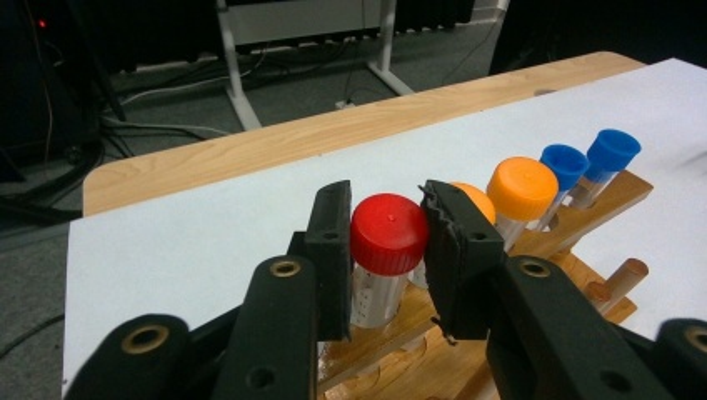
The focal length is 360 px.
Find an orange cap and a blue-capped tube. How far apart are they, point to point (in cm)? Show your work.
Orange cap: at (524, 187), depth: about 11.7 cm
Blue-capped tube: at (614, 147), depth: about 14.5 cm
Offset in the image plane: about 5.4 cm
Depth offset = 14.5 - 11.7 = 2.8 cm
Distance = sqrt(offset in the image plane^2 + depth offset^2) = sqrt(5.4^2 + 2.8^2) = 6.1 cm
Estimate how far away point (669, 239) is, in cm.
27.4
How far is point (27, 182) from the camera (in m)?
1.171
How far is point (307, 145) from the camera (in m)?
0.375
